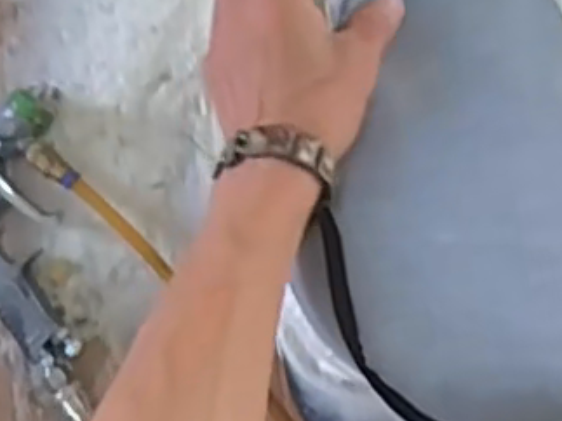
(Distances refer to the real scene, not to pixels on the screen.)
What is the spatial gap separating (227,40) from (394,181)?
11.4cm

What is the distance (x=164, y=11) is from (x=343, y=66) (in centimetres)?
19.6

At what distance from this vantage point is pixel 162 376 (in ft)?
1.217

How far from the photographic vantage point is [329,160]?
0.465m

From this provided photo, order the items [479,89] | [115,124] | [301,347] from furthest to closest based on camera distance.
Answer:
[115,124] > [301,347] > [479,89]

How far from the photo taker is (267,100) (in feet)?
1.538

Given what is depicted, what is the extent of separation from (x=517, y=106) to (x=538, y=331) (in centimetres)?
12.0

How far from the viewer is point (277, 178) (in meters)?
0.460

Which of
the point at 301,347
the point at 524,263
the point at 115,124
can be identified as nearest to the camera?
the point at 524,263

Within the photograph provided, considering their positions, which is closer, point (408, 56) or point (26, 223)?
point (408, 56)

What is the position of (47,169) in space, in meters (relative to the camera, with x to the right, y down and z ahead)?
(-0.148, -0.026, 0.604)

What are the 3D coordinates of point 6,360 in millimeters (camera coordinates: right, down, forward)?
(-176, 97, 608)

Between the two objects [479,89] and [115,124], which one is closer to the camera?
[479,89]

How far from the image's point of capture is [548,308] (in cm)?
45.6

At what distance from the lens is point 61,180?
1.977 ft

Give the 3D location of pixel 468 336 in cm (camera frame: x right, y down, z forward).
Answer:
(8.6, 5.8, 44.8)

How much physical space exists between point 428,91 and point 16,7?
0.295 m

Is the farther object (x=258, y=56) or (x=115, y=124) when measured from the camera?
(x=115, y=124)

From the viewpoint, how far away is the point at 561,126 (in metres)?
0.501

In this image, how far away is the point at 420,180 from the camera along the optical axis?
482 millimetres

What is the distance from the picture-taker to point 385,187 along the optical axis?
1.577 ft

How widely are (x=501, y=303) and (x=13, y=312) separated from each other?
0.303m

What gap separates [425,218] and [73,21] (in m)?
0.298
